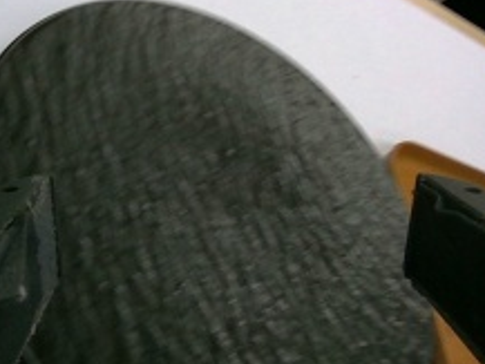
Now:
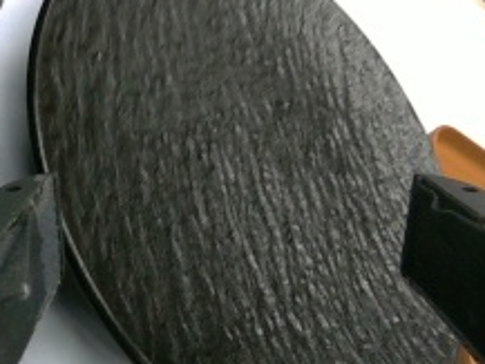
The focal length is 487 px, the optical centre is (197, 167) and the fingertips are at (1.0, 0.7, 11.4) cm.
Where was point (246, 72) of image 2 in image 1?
[187, 128]
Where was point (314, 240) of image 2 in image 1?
[270, 277]
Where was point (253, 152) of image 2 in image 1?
[199, 203]
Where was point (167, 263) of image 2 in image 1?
[110, 324]
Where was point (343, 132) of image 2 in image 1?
[293, 168]
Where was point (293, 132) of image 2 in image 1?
[240, 176]
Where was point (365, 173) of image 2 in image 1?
[320, 203]
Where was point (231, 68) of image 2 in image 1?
[170, 127]
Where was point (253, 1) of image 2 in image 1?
[186, 61]
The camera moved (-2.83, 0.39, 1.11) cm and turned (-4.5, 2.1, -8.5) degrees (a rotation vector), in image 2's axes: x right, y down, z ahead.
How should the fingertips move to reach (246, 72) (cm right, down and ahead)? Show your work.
Match in image 1: (187, 128)
Lens distortion: small
Without the rotation = (187, 128) rotated by (4.5, -2.1, 8.5) degrees = (178, 87)
Disparity in x = 178 − 246 = -68 px
Pixels from centre = 178 − 197 = -19 px
Depth = (focal length × move right − pixels from centre × move ahead) / disparity = (487 × (-2.83) − (-19) × 1.11) / (-68) = (-1378.21 − (-21.09)) / (-68) = -1357.12 / (-68) = 20.0 cm
Right of the camera = (x − centre x) × depth / focal length = (246 − 197) × 20.0 / 487 = 2.0 cm
Down from the camera = (y − centre y) × depth / focal length = (72 − 167) × 20.0 / 487 = -3.9 cm
Offset = (right, down, depth) − fingertips = (2.0, -3.9, 20.0) − (1.0, 0.7, 11.4) = (1.0, -4.6, 8.6) cm
Between the fingers? no
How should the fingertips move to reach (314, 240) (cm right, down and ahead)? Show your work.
Match in image 1: (270, 277)
Lens distortion: small
Without the rotation = (270, 277) rotated by (4.5, -2.1, 8.5) degrees = (237, 245)
Disparity in x = 237 − 314 = -77 px
Pixels from centre = 237 − 197 = 40 px
Depth = (focal length × move right − pixels from centre × move ahead) / disparity = (487 × (-2.83) − 40 × 1.11) / (-77) = (-1378.21 − 44.4) / (-77) = -1422.61 / (-77) = 18.5 cm
Right of the camera = (x − centre x) × depth / focal length = (314 − 197) × 18.5 / 487 = 4.4 cm
Down from the camera = (y − centre y) × depth / focal length = (240 − 167) × 18.5 / 487 = 2.8 cm
Offset = (right, down, depth) − fingertips = (4.4, 2.8, 18.5) − (1.0, 0.7, 11.4) = (3.4, 2.1, 7.1) cm
Between the fingers? no
